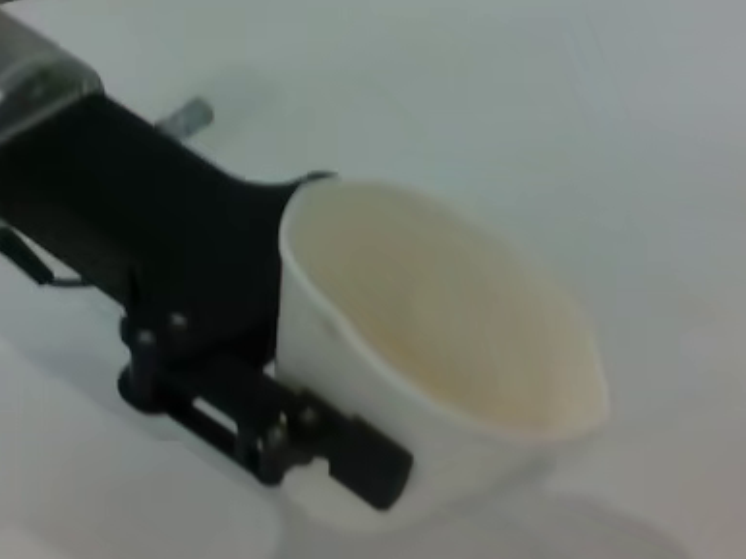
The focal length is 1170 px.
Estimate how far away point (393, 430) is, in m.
0.296
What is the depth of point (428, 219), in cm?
33.4
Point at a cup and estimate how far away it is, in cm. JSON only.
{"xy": [443, 341], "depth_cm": 32.7}
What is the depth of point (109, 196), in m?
0.334
